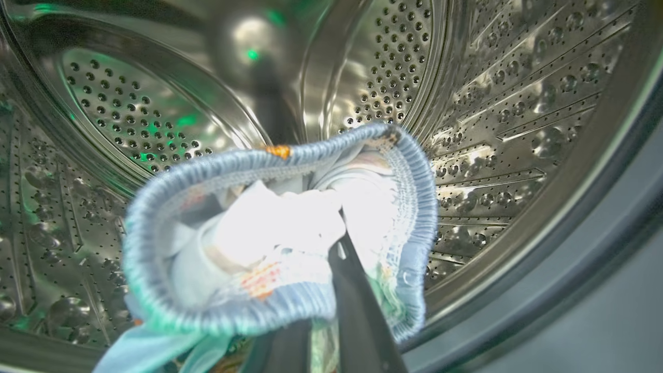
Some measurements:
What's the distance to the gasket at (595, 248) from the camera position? 4.0 in
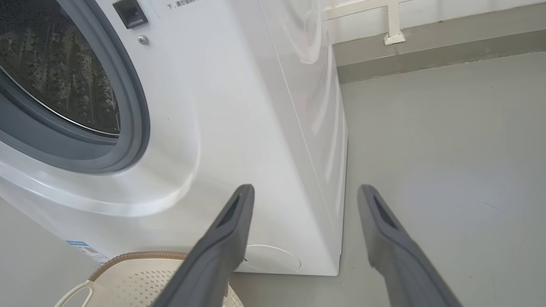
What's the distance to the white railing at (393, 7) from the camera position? 32.3 in
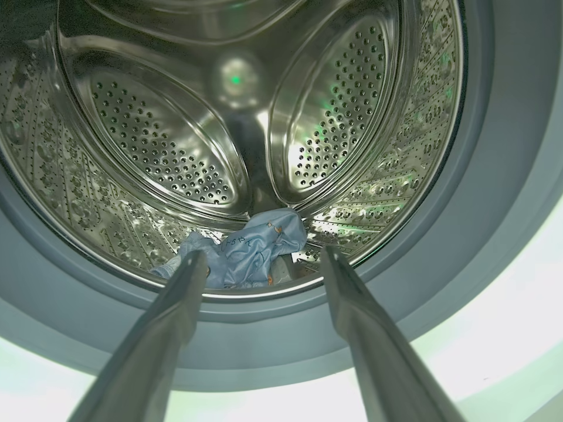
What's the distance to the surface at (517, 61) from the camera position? 5.2 in
